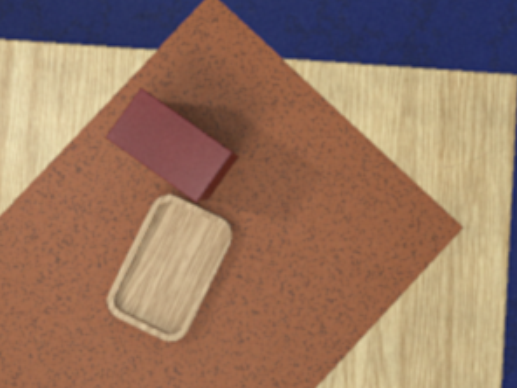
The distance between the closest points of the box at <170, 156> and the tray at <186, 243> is 1 centimetre.
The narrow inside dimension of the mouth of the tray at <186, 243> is 6 centimetres.
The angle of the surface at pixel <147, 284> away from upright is 90°.
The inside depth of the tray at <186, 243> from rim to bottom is 1 centimetre.
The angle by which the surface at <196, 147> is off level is 0°.
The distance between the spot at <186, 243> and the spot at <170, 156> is 11 centimetres.
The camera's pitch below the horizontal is 88°.
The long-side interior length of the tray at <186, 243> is 10 centimetres.
